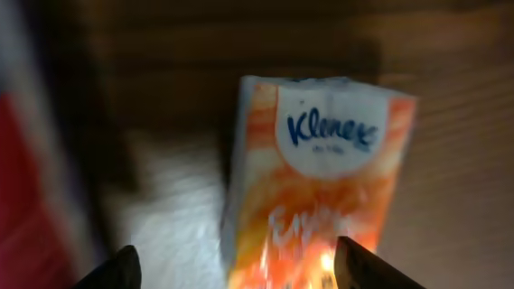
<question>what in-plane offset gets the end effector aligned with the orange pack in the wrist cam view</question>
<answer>The planar move that aligns the end effector with the orange pack is 2.8 centimetres to the right and 4.2 centimetres up.</answer>
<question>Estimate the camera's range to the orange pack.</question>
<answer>The distance between the lens and the orange pack is 8.8 centimetres.</answer>
